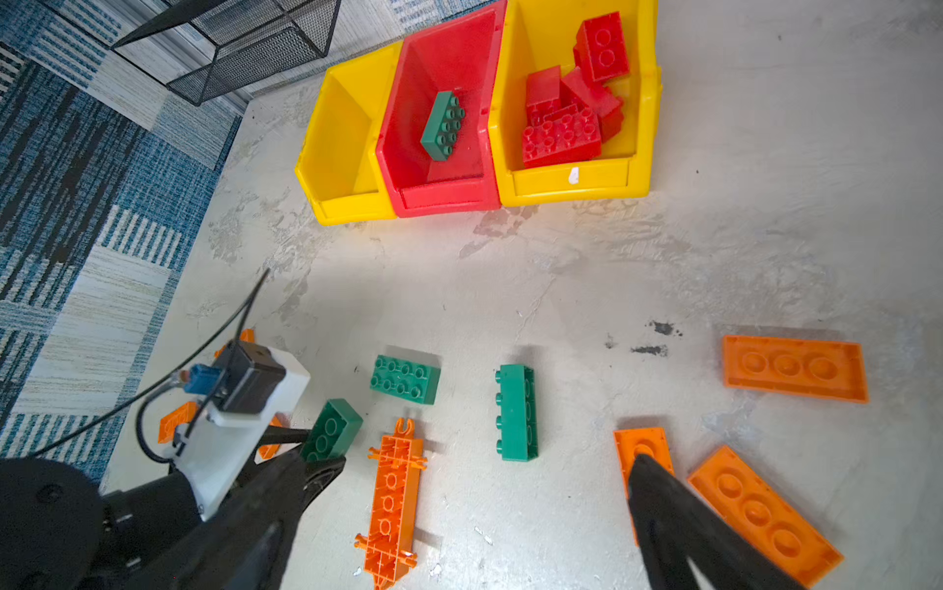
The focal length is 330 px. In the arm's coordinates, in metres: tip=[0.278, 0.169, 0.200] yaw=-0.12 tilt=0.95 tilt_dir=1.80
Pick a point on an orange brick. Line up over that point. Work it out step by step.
Orange brick: pixel (781, 365)
Spot straight below the gripper: (570, 456)
Error right in the image ≈ 0.136 m
Error up in the image ≈ 0.050 m
Image right, in the arm's axes = (cos(yaw), sin(yaw)) = (cos(-0.12), sin(-0.12)) = (0.993, -0.120)
Image up, in the arm's axes = (-sin(yaw), cos(yaw)) = (0.120, 0.993)
Move = error right × image right + error up × image up = 0.136 × (0.993, -0.120) + 0.050 × (0.120, 0.993) = (0.141, 0.033) m
Target = tip + move = (0.278, 0.169) + (0.141, 0.033) = (0.419, 0.202) m
Distance to move = √(0.141² + 0.033²) = 0.145 m
Lined up to begin with (within 0.02 m)? 0.145 ≥ 0.02, so no
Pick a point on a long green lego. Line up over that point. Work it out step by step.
Long green lego: pixel (515, 375)
Spot straight below the gripper: (570, 456)
Error right in the image ≈ -0.028 m
Error up in the image ≈ 0.053 m
Image right, in the arm's axes = (cos(yaw), sin(yaw)) = (cos(-0.12), sin(-0.12)) = (0.993, -0.120)
Image up, in the arm's axes = (-sin(yaw), cos(yaw)) = (0.120, 0.993)
Move = error right × image right + error up × image up = -0.028 × (0.993, -0.120) + 0.053 × (0.120, 0.993) = (-0.021, 0.056) m
Target = tip + move = (0.278, 0.169) + (-0.021, 0.056) = (0.257, 0.225) m
Distance to move = √((-0.021)² + 0.056²) = 0.060 m
Lined up to begin with (within 0.02 m)? 0.060 ≥ 0.02, so no
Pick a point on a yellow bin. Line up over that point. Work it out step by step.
Yellow bin: pixel (541, 23)
Spot straight below the gripper: (570, 456)
Error right in the image ≈ 0.030 m (measured in the arm's xy plane; from this camera angle, the point appears left of the landing spot)
Error up in the image ≈ 0.353 m
Image right, in the arm's axes = (cos(yaw), sin(yaw)) = (cos(-0.12), sin(-0.12)) = (0.993, -0.120)
Image up, in the arm's axes = (-sin(yaw), cos(yaw)) = (0.120, 0.993)
Move = error right × image right + error up × image up = 0.030 × (0.993, -0.120) + 0.353 × (0.120, 0.993) = (0.072, 0.347) m
Target = tip + move = (0.278, 0.169) + (0.072, 0.347) = (0.350, 0.516) m
Distance to move = √(0.072² + 0.347²) = 0.354 m
Lined up to begin with (within 0.02 m)? 0.354 ≥ 0.02, so no
